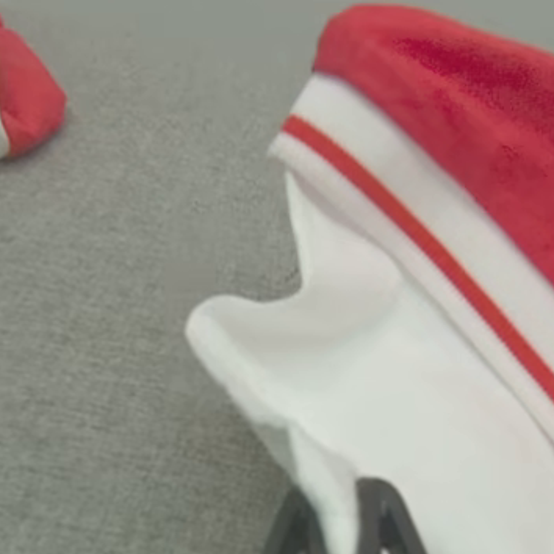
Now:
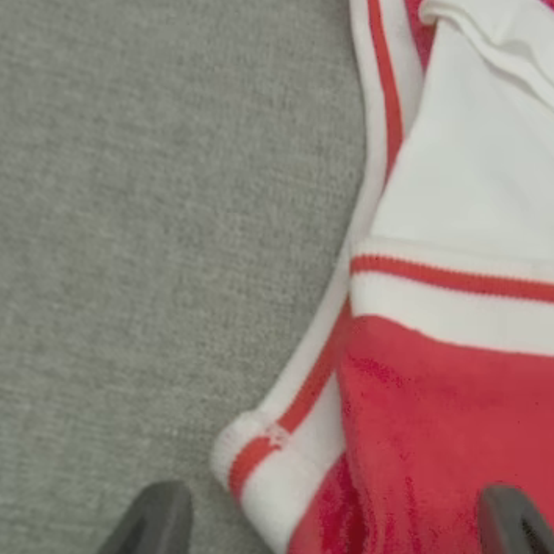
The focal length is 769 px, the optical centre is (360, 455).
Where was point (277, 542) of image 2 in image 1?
moved
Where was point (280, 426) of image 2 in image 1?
moved
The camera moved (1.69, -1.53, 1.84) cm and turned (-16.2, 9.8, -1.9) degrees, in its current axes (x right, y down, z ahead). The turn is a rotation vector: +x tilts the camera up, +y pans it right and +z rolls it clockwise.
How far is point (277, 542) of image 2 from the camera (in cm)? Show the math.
Same point in image 1: it moved, so can't triangulate
Depth: about 11.6 cm
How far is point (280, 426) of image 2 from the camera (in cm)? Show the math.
Same point in image 1: it moved, so can't triangulate
Depth: about 12.5 cm
